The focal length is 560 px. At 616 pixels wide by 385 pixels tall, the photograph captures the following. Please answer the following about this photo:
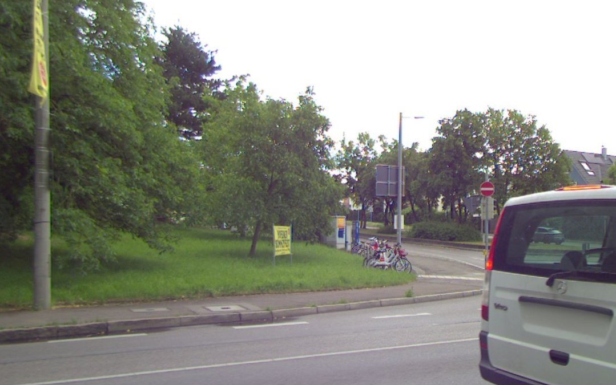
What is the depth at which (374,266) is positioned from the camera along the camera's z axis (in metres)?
19.8

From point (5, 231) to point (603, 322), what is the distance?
67.1 feet

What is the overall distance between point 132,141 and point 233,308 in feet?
21.5

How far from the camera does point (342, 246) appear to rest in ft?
97.4

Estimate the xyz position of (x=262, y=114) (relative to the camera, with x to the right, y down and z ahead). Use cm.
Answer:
(-199, -337, 2602)

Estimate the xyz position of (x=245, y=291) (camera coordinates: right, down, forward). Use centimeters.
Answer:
(-154, 237, 1406)

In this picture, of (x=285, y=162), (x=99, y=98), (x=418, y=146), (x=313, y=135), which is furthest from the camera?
(x=418, y=146)

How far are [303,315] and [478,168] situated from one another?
4235cm

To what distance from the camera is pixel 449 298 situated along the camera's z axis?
46.2 feet

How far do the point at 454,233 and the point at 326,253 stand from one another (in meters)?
26.6

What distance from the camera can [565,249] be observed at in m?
3.72

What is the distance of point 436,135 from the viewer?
49.2m

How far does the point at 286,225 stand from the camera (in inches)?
855

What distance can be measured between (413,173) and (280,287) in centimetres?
4324

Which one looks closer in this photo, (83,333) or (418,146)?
(83,333)

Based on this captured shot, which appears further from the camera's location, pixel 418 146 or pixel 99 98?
pixel 418 146

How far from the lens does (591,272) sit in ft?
11.4

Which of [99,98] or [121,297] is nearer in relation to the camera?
[121,297]

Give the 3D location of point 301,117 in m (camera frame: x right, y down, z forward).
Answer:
(-0.22, -3.01, 24.18)

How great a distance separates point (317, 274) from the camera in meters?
16.3

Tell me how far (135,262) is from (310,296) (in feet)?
26.4

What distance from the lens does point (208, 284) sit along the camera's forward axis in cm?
1380

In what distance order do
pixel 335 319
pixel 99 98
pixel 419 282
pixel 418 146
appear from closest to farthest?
pixel 335 319 → pixel 99 98 → pixel 419 282 → pixel 418 146
